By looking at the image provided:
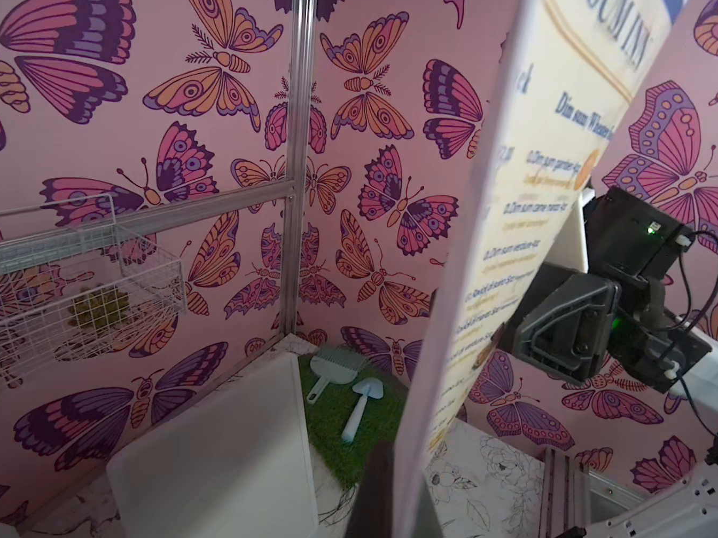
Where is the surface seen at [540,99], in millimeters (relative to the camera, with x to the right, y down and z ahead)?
(33, -29, 62)

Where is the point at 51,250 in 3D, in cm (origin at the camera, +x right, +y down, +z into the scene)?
(-39.3, -2.4, 51.0)

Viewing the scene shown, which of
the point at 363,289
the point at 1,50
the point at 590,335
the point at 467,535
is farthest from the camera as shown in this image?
the point at 363,289

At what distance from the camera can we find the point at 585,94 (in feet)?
0.248

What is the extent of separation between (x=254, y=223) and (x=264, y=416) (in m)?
0.464

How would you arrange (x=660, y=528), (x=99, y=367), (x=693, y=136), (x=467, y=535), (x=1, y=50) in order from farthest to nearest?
(x=99, y=367), (x=693, y=136), (x=1, y=50), (x=660, y=528), (x=467, y=535)

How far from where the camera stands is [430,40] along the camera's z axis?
0.660 metres

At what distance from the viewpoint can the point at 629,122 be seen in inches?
21.00

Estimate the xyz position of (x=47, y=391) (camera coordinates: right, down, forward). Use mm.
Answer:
(-466, 173, 603)

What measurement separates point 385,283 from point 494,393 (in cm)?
34.9

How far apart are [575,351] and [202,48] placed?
70.3cm

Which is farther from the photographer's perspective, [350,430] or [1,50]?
[350,430]

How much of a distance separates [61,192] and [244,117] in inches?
13.06

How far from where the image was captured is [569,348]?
0.711 ft

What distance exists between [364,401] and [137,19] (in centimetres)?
74.1

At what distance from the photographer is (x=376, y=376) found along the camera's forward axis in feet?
2.954

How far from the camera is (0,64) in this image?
448mm

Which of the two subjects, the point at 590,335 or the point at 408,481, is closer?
the point at 408,481

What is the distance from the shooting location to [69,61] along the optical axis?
0.498m

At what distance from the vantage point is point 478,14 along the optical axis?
604mm

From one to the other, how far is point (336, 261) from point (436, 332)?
0.864 m

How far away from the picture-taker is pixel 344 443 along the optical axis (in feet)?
2.398

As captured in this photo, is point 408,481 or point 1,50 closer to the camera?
point 408,481
